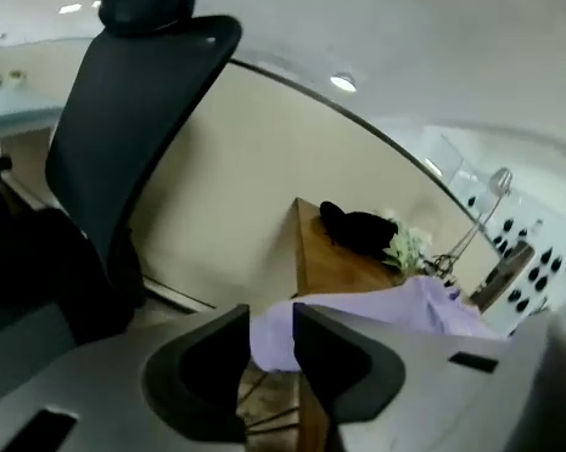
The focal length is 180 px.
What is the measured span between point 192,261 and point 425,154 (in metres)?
0.989

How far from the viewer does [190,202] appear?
20.54 inches

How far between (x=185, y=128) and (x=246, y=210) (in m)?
0.295

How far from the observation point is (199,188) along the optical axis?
1.652ft

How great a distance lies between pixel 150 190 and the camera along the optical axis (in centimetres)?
50.3

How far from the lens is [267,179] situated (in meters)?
0.493

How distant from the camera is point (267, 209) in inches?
21.01

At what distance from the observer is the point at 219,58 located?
15.3 cm

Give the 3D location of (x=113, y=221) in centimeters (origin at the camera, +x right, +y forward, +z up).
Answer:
(-24.6, 20.7, 0.3)

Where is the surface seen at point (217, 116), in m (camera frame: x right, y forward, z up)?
(-0.168, 0.414, 0.288)

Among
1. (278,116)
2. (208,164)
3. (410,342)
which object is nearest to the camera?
(410,342)

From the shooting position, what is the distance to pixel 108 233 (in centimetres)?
21.1

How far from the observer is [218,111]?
0.408 meters

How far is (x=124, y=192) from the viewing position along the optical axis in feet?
0.652

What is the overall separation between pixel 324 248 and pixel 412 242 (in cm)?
26.4

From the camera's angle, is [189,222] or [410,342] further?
[189,222]

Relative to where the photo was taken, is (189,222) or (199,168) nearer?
(199,168)

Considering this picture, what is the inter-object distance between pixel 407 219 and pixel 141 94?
72.8cm

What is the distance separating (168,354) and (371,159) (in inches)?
21.87

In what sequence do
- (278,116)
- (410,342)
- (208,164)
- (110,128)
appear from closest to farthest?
(410,342)
(110,128)
(278,116)
(208,164)

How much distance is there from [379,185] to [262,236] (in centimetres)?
38.4

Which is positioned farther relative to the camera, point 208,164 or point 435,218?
point 435,218

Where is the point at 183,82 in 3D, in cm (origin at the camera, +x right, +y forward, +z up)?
(-11.5, 16.2, 17.0)
